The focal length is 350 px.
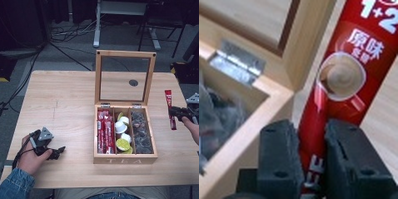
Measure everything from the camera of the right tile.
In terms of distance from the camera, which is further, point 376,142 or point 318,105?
point 376,142

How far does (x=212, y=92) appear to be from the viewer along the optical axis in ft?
0.800

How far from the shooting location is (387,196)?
7.5 cm

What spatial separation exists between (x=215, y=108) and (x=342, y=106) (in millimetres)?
157

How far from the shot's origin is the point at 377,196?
0.075 m

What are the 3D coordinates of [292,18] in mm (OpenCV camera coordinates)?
(-4, -50, 219)

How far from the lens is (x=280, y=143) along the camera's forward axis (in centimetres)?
9.0

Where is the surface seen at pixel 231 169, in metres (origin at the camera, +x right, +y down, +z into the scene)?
(-0.039, 0.040, 0.198)

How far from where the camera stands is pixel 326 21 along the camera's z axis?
21.6cm

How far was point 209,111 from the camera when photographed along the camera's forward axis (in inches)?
9.08

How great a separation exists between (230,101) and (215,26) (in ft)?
0.177

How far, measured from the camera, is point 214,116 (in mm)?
232

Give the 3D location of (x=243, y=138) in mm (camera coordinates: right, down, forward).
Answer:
(-33, 24, 205)

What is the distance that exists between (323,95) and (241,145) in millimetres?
114

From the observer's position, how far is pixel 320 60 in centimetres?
35.4

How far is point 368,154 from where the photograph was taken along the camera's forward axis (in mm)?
83

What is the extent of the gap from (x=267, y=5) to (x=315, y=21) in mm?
202

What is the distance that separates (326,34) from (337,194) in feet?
1.017

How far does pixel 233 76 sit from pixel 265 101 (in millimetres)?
31
